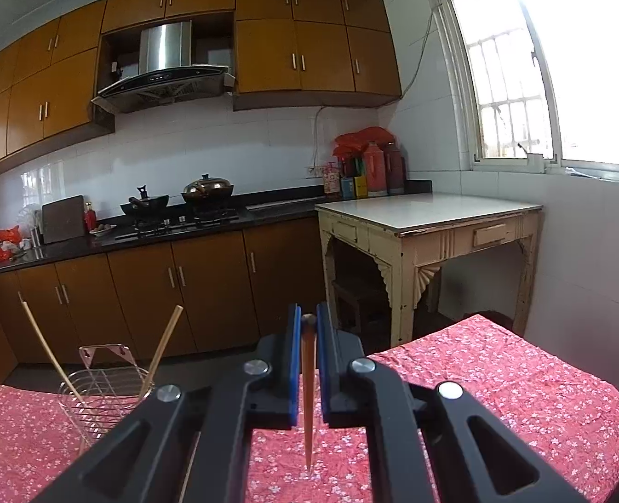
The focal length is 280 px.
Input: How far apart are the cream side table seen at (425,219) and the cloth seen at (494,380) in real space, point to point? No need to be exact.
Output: Roughly 51 cm.
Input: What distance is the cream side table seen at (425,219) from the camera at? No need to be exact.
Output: Roughly 77 cm.
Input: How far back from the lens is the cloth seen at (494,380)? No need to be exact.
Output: Roughly 36 cm.
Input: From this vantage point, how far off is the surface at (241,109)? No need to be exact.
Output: Roughly 171 cm.
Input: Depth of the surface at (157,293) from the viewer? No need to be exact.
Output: Roughly 129 cm.
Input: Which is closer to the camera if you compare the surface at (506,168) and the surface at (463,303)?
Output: The surface at (506,168).
